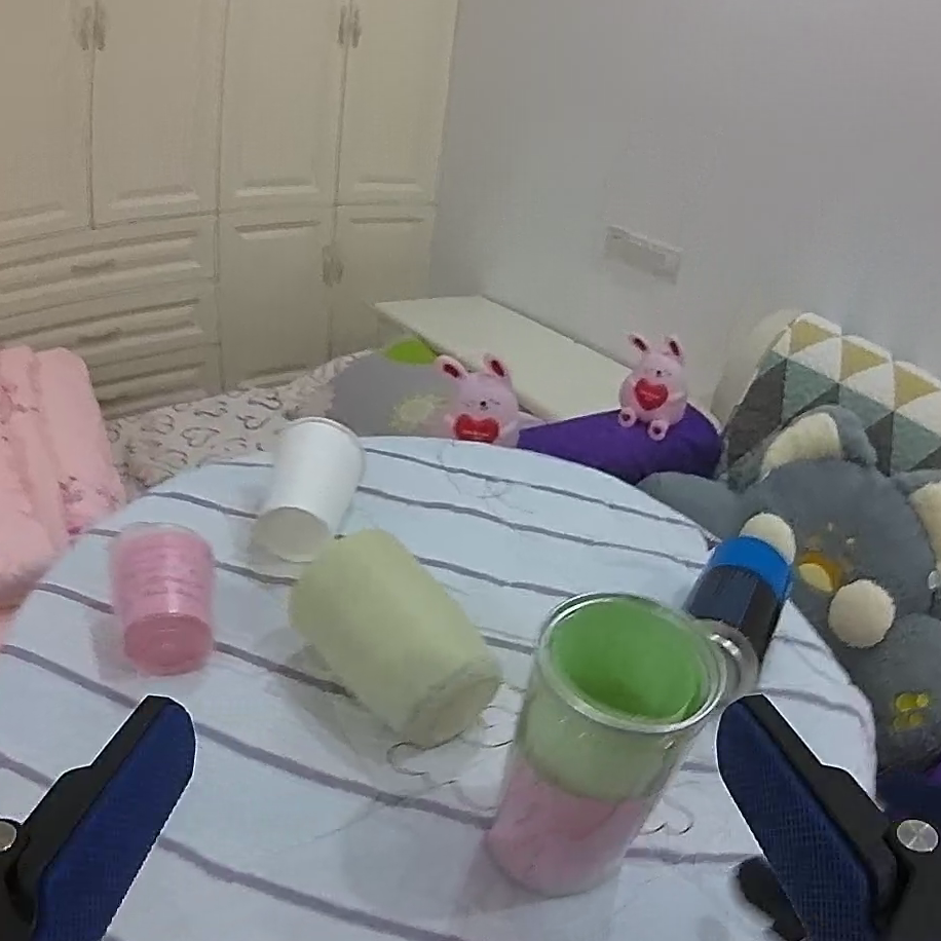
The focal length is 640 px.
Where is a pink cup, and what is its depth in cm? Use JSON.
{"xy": [159, 563], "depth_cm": 32.9}
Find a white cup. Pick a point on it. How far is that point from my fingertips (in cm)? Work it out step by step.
Where the fingertips would meet: pixel (450, 684), depth ≈ 13.1 cm
White cup: pixel (313, 480), depth ≈ 41.8 cm
Ahead = object depth - fingertip depth = 41.8 - 13.1 = 28.7 cm
Right of the fingertips ≈ -9.2 cm
Down from the fingertips ≈ -6.1 cm
Straight-line distance = √(ahead² + right² + down²) = √(28.7² + (-9.2)² + (-6.1)²) = 30.7 cm
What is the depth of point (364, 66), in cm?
162.1
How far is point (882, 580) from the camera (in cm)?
71.3
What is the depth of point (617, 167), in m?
1.368
